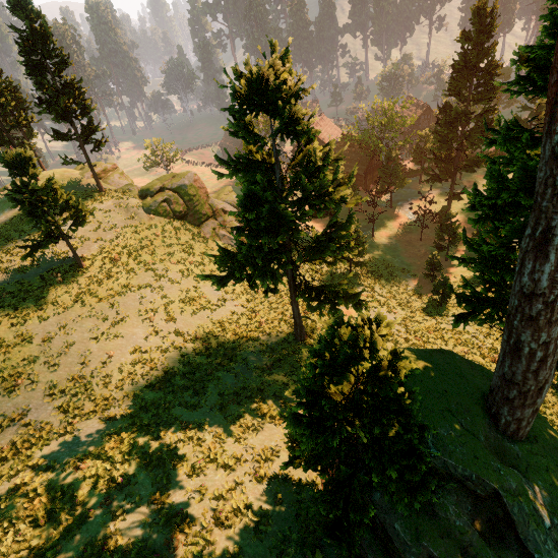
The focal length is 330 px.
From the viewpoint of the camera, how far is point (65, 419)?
15.5m

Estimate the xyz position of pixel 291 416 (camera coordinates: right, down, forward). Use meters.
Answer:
(0.33, 3.71, 8.96)

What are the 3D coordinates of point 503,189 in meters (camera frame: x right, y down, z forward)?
(9.44, -3.79, 13.75)

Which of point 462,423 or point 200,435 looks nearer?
point 462,423

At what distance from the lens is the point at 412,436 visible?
776cm

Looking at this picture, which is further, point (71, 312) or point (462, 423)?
point (71, 312)

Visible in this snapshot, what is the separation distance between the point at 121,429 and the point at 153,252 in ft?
51.6

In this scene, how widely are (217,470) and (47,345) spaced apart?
13.0 m

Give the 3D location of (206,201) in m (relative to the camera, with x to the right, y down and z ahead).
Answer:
(-7.64, -8.23, 33.99)

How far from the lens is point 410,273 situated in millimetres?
36543

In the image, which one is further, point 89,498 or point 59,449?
point 59,449

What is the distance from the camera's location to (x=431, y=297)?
107ft

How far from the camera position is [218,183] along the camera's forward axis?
68.3 meters

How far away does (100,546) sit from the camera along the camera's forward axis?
9.54m

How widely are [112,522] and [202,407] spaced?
19.1 feet

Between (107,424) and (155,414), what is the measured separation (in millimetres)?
2264

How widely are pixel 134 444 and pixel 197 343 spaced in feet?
30.5

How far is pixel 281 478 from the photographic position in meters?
12.7

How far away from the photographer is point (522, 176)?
12261mm

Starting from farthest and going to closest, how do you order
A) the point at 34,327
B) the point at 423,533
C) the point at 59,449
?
1. the point at 34,327
2. the point at 59,449
3. the point at 423,533

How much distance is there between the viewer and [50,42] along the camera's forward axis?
26.0 meters

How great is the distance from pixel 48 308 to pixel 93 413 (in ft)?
28.6

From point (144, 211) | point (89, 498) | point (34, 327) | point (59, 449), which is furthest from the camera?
point (144, 211)
